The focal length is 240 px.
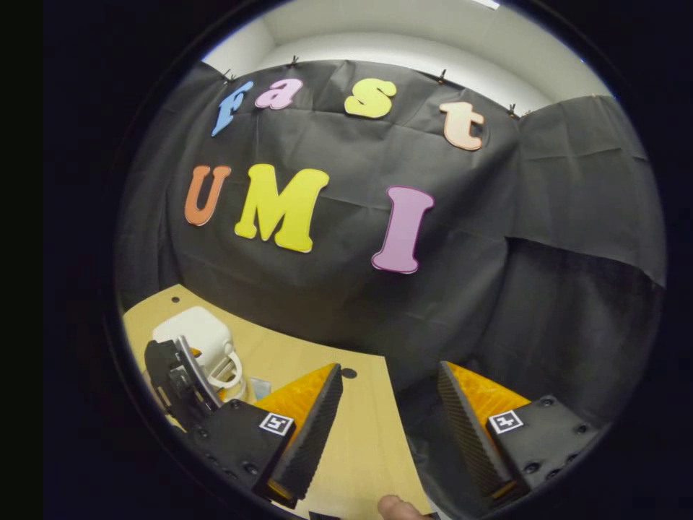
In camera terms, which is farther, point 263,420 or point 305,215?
point 305,215

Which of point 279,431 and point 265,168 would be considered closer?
point 279,431

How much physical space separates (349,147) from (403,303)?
25.43 inches

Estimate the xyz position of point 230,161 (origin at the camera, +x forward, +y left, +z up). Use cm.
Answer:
(79.8, 48.1, 45.4)

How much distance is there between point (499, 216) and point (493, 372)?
0.68m

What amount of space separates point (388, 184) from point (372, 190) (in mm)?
57

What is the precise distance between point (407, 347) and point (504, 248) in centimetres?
57.4

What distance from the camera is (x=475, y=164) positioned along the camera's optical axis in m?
0.70

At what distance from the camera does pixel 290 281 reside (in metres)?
0.82

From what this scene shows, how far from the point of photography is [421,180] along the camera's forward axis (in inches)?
28.83

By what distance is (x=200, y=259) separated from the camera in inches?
33.89

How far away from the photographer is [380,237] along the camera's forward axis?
761mm

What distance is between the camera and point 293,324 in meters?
0.85

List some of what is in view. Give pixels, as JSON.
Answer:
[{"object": "suitcase", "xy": [196, 334]}]

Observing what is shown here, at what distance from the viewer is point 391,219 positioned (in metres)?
0.75

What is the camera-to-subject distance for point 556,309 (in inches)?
20.16

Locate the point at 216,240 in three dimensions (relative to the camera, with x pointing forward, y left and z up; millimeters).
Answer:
(838, 517, 97)
